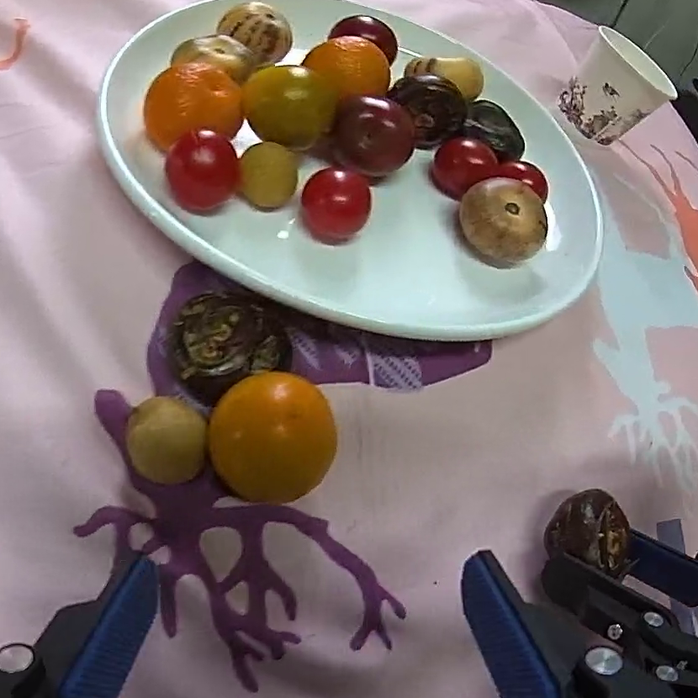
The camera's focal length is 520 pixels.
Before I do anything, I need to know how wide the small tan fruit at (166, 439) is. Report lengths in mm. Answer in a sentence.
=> The breadth of the small tan fruit at (166, 439) is about 26 mm.
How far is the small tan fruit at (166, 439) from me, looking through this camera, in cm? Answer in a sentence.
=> From the viewpoint of this photo, the small tan fruit at (166, 439) is 15.1 cm away.
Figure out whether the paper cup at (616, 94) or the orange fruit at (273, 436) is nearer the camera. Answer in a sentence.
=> In the comparison between the orange fruit at (273, 436) and the paper cup at (616, 94), the closer to the camera is the orange fruit.
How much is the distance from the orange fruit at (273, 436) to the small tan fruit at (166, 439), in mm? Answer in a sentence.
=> The straight-line distance between the orange fruit at (273, 436) and the small tan fruit at (166, 439) is 33 mm.
